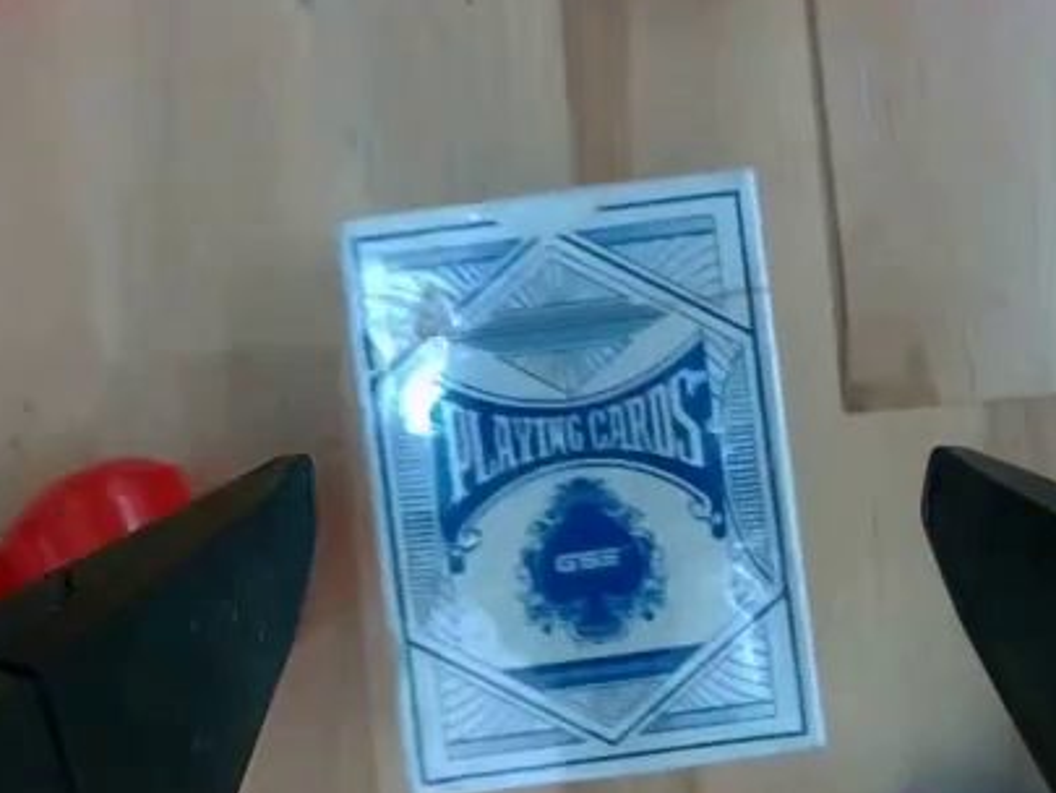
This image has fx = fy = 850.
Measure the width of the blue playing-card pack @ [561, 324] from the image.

6.3cm.

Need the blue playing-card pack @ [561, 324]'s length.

8.9cm.

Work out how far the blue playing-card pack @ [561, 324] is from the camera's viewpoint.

13.1cm.

